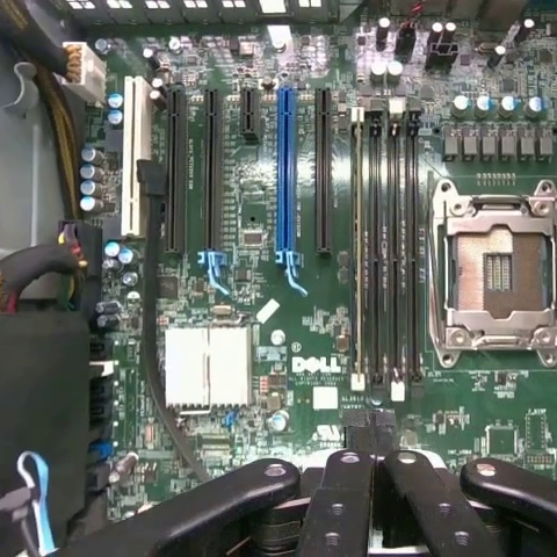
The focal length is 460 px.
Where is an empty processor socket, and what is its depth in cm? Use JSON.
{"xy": [497, 273], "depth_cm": 25.0}
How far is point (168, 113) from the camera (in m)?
0.25
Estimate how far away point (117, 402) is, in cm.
25.2
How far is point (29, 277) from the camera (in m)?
0.19
